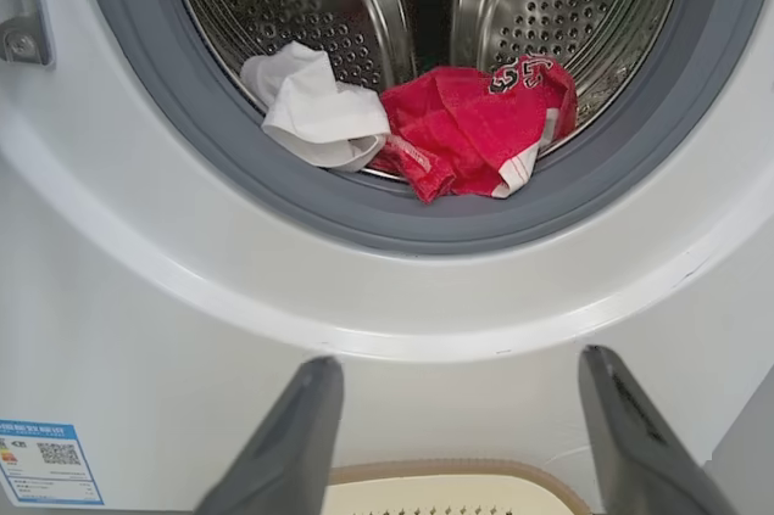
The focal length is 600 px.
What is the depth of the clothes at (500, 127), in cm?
39.1
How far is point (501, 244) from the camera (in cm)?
36.5
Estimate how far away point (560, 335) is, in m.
0.394
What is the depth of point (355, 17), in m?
0.537
